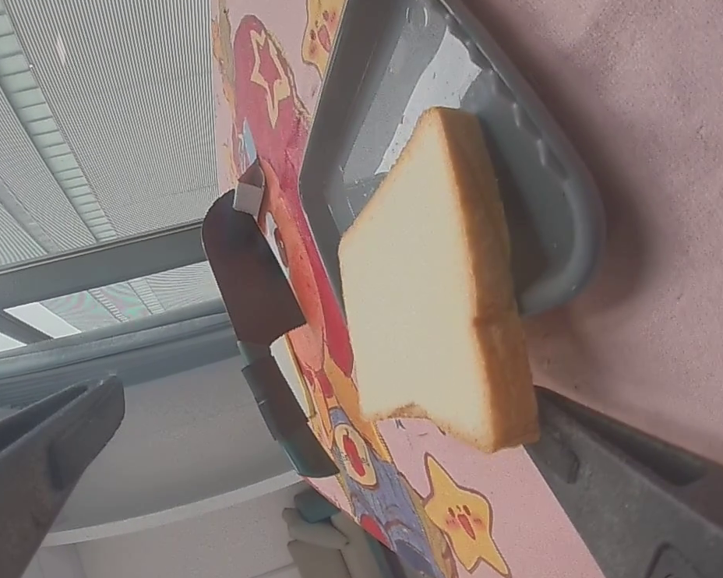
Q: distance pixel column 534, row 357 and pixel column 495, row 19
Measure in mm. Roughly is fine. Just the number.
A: 91
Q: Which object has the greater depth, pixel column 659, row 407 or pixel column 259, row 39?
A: pixel column 259, row 39
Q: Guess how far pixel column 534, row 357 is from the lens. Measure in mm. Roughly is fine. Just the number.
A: 114
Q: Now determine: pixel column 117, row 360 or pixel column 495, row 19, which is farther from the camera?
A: pixel column 117, row 360
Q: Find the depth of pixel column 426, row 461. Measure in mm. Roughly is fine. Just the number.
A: 214
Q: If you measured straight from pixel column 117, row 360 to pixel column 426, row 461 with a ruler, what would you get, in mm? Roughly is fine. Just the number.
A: 2468
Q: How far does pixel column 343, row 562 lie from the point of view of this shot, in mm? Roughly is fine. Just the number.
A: 3447
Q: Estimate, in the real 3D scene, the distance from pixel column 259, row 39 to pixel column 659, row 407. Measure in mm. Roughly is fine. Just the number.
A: 312
